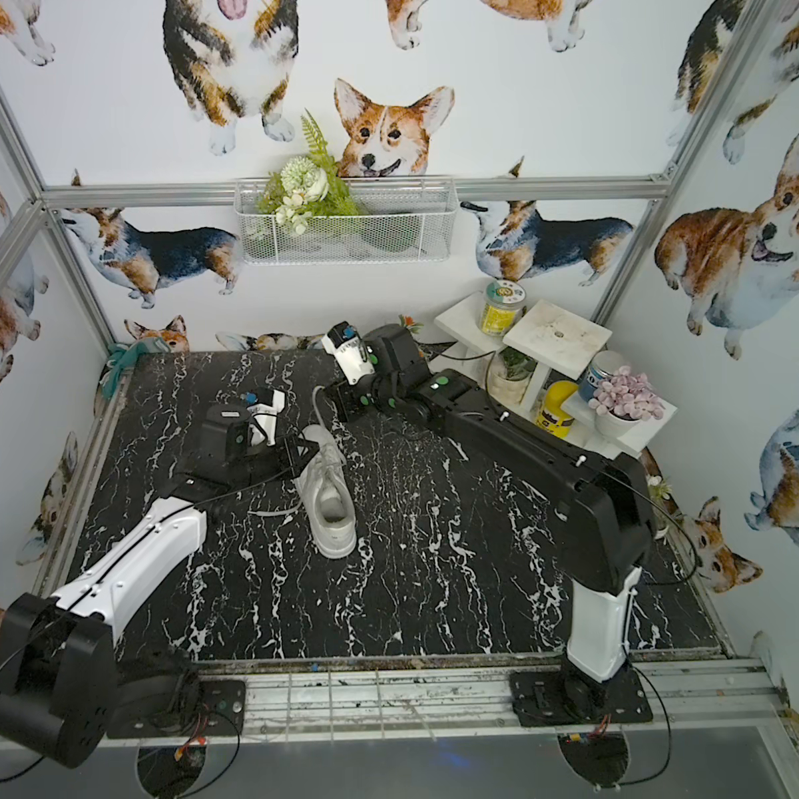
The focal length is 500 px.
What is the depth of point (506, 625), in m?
0.831
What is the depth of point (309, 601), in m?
0.858
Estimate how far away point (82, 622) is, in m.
0.425
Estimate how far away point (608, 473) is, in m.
0.511
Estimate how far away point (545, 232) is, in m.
1.048
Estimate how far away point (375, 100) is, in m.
0.849
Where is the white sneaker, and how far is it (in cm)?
(325, 484), 89.9 cm
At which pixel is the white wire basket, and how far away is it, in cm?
(422, 223), 87.0 cm
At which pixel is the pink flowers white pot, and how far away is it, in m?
(627, 397), 0.804 m
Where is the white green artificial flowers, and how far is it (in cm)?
(308, 185), 79.0 cm
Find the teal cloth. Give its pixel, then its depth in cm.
(122, 355), 120.7 cm
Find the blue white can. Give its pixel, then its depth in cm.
(603, 365), 87.2 cm
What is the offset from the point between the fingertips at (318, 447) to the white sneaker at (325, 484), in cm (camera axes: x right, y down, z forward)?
1.1, 7.5, 7.4
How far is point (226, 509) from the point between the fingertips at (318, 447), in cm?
22.8
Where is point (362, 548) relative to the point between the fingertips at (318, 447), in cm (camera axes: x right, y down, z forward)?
7.8, 19.7, 9.1
